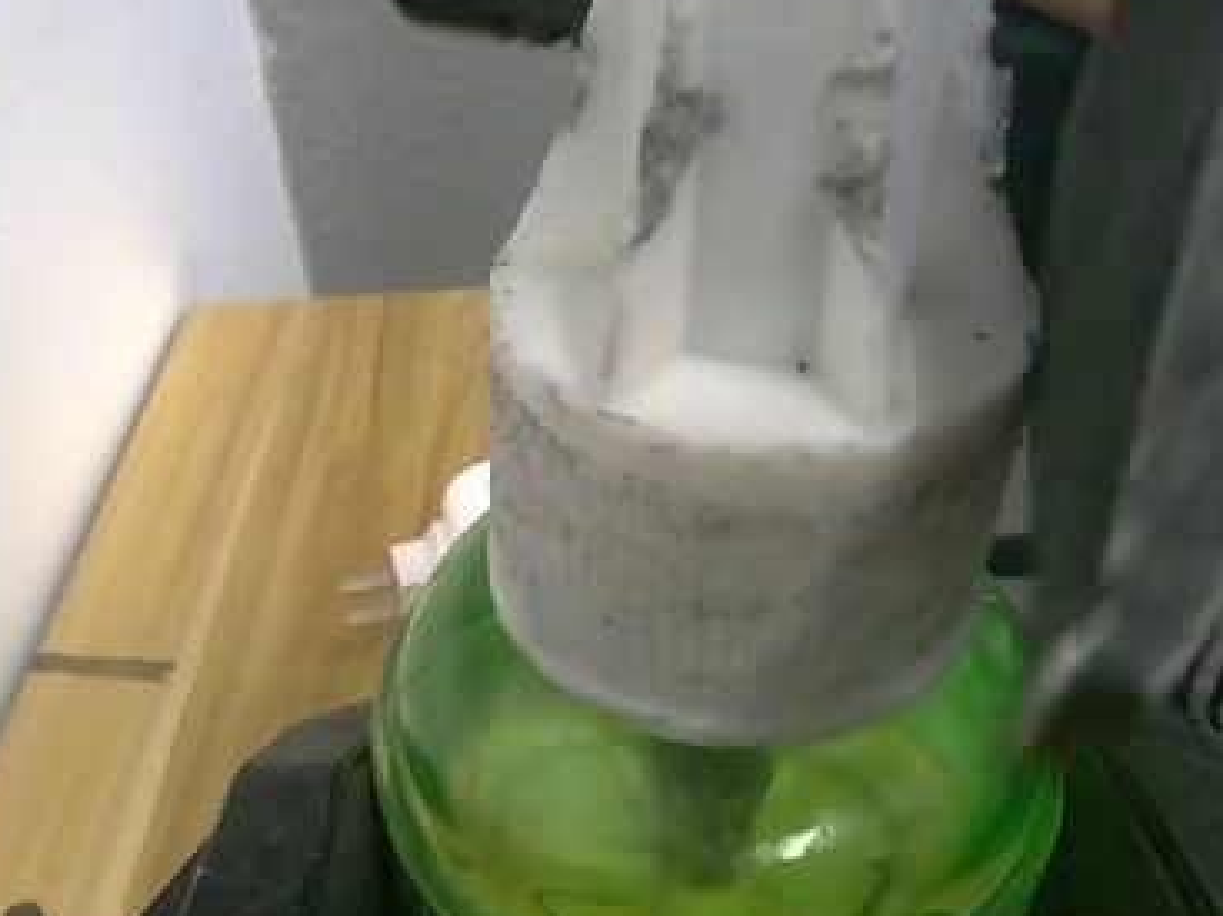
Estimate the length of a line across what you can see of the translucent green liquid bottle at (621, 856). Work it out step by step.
True size ~ 3.7 cm
Edges: (385, 824), (1025, 913)
Apparent size = sqrt((1025 - 385)**2 + (913 - 824)**2) = 646 px
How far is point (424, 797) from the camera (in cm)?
7.4
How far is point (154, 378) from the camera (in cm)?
53.4
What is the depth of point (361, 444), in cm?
48.6
